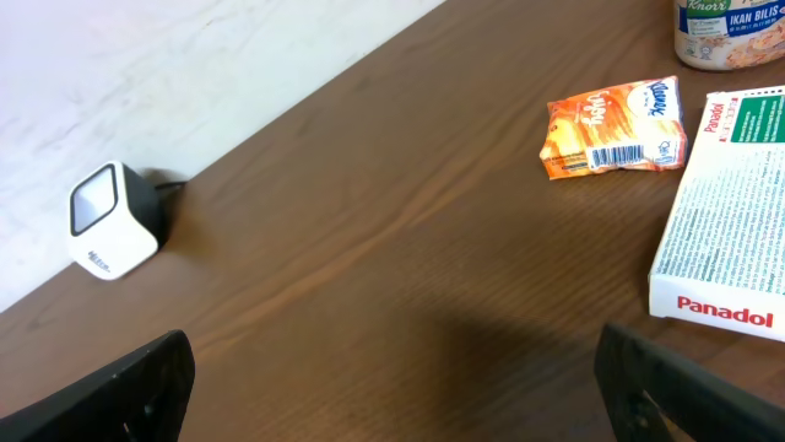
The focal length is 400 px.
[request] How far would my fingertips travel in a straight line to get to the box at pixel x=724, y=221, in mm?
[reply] 166
